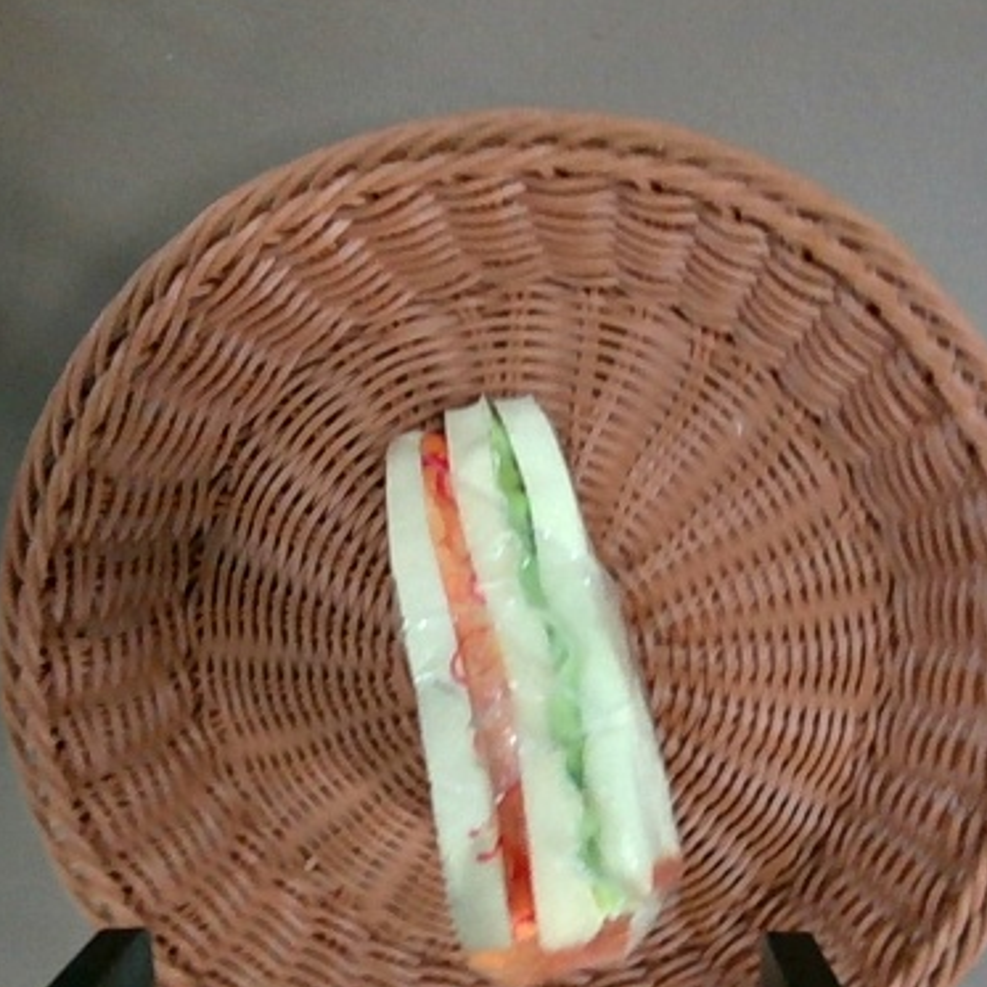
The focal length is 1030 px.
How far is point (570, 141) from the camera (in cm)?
24.9
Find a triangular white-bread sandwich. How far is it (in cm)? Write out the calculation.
Pixel: (549, 789)
Opposite edges: (419, 710), (629, 668)
Apparent span = √((629 − 419)² + (710 − 668)²) = 214 px
True span ≈ 5.0 cm
Distance = focal length × true span / apparent span = 1030 × 5.0 / 214 = 24.1 cm
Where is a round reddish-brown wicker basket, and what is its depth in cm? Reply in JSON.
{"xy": [818, 482], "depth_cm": 30.0}
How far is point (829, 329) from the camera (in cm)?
26.6
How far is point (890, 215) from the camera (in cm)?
29.6
